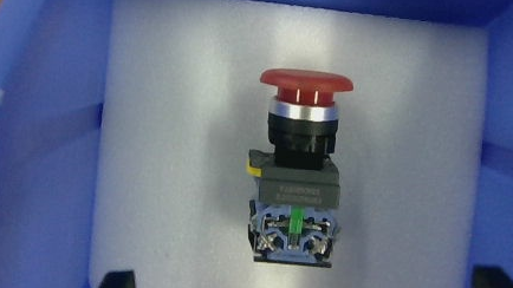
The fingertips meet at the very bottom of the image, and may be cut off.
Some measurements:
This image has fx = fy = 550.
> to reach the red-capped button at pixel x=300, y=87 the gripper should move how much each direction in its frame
Right by 0.4 cm, up by 4.9 cm, forward by 6.4 cm.
